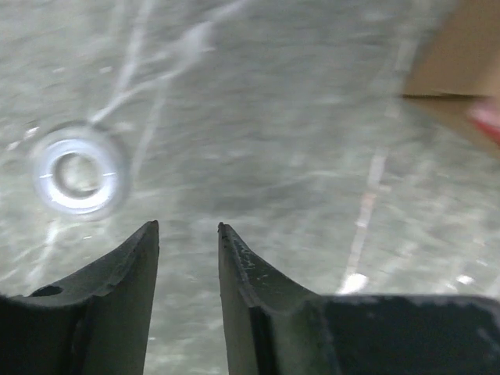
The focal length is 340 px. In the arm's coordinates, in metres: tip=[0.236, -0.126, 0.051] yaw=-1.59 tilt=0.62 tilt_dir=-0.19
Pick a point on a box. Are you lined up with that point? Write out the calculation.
Box: pixel (475, 64)
Going straight down, the gripper lands at: (182, 199)
Offset right in the picture ≈ 0.128 m
Offset up in the picture ≈ 0.071 m
Picture right, in the arm's axes = (cos(yaw), sin(yaw)) = (cos(-1.59), sin(-1.59)) = (-0.019, -1.000)
Picture up, in the arm's axes = (-sin(yaw), cos(yaw)) = (1.000, -0.019)
Move = offset right × picture right + offset up × picture up = 0.128 × (-0.019, -1.000) + 0.071 × (1.000, -0.019) = (0.069, -0.129) m
Target = tip + move = (0.236, -0.126) + (0.069, -0.129) = (0.305, -0.255) m
Distance to move = √(0.069² + (-0.129)²) = 0.146 m
Lined up (within 0.02 m)? 0.146 ≥ 0.02, so no
